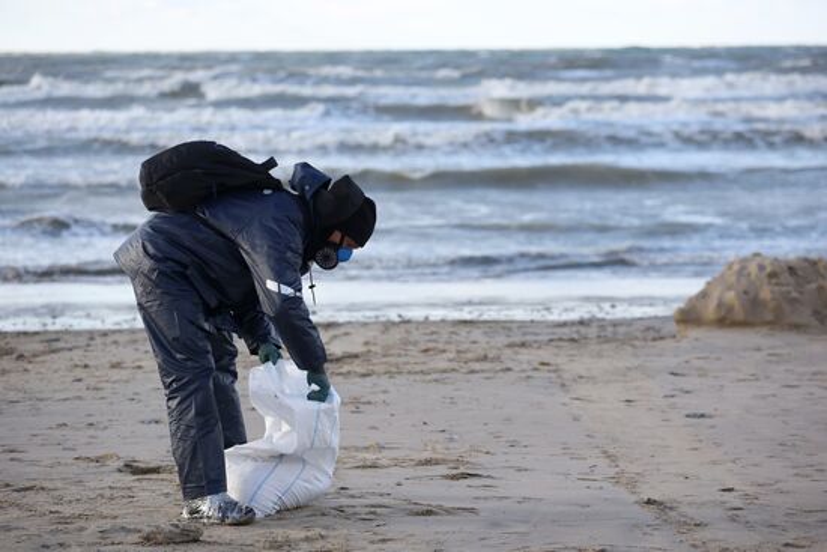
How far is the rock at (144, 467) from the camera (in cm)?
1120.3
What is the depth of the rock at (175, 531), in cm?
885.9
